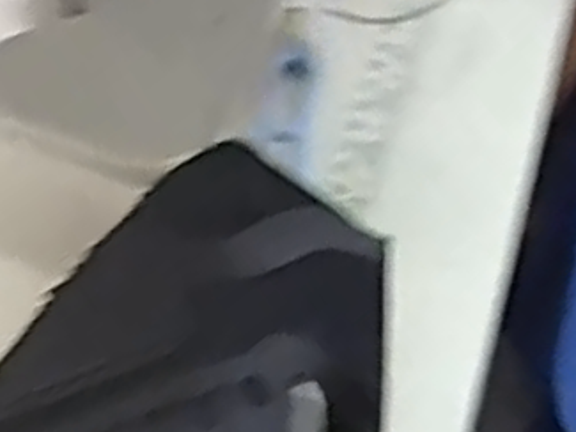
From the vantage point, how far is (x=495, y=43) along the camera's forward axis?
1.498 feet

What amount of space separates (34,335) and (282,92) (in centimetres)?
17.7

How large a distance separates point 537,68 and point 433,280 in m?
0.104

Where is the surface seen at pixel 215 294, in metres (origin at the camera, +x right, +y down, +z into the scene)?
(-0.019, 0.020, 0.308)

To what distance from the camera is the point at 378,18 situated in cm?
46.3

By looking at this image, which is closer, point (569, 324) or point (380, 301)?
point (380, 301)

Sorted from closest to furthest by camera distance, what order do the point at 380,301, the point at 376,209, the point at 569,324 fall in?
the point at 380,301
the point at 376,209
the point at 569,324

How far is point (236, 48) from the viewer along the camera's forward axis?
0.368 m

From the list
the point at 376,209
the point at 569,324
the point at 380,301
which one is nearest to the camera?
the point at 380,301

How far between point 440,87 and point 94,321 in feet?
0.664

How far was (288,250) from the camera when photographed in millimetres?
330

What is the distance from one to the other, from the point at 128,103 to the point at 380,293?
9.6 cm

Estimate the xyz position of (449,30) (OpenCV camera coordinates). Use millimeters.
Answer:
(66, -75, 460)

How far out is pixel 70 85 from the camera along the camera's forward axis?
0.350 meters

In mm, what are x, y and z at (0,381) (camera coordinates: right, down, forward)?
(-67, 39, 282)

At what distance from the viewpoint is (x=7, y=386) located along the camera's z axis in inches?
11.05

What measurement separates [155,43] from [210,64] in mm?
18

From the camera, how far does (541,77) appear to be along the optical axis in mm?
450

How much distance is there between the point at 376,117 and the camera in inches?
17.42

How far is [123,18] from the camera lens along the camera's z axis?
36.0 centimetres

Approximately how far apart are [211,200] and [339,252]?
0.040 metres
